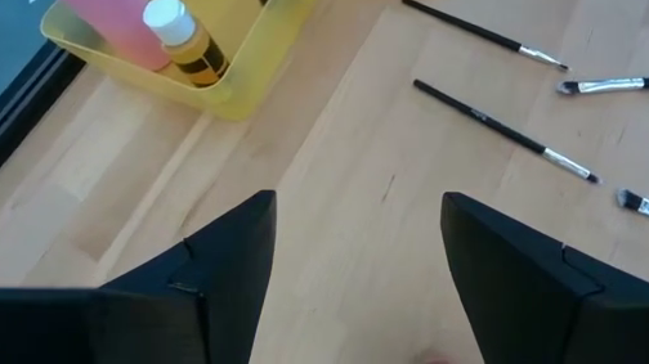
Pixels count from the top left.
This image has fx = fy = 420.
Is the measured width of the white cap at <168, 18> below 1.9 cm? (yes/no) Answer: no
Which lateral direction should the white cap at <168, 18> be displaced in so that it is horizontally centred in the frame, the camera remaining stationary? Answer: right
